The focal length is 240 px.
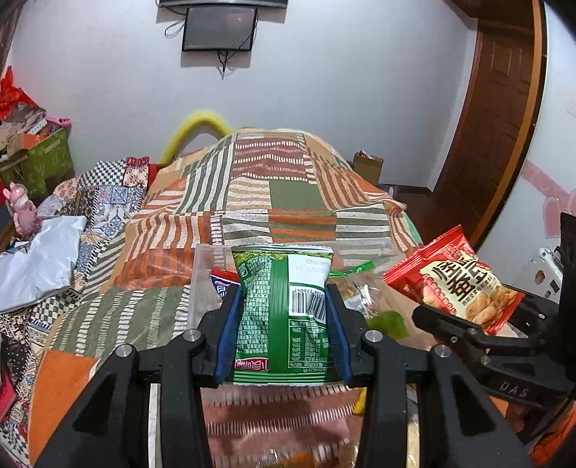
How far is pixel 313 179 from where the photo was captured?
535 mm

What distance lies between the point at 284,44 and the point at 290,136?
94.8cm

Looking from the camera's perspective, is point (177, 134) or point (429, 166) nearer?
point (177, 134)

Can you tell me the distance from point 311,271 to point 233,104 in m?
1.443

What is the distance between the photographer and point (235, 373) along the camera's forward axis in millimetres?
88

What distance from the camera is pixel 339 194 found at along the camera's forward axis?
1.691 feet

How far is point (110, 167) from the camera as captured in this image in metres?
0.707

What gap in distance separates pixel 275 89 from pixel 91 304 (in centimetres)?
144.6

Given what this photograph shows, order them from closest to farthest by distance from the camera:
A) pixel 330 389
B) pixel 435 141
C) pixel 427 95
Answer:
pixel 330 389
pixel 427 95
pixel 435 141

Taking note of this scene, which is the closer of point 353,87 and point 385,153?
point 353,87

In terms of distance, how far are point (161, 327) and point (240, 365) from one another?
0.187 m

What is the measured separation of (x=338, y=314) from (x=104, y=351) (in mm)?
252

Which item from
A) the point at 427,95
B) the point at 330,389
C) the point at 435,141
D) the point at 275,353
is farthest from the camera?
the point at 435,141

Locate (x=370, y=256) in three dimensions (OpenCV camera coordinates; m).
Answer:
(0.143, 0.040, 0.393)

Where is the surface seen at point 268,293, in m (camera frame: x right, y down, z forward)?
(-0.009, 0.028, 0.109)

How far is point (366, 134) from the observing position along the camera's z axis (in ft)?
5.297

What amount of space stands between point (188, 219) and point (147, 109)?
1250 mm

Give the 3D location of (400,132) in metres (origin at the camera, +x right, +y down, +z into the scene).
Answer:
(0.927, -0.828, 1.666)

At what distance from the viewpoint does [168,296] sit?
0.263 metres

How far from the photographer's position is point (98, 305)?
223 millimetres

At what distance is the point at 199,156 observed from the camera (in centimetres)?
70.9

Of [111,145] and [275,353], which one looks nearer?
[275,353]

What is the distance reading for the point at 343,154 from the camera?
1.692 metres
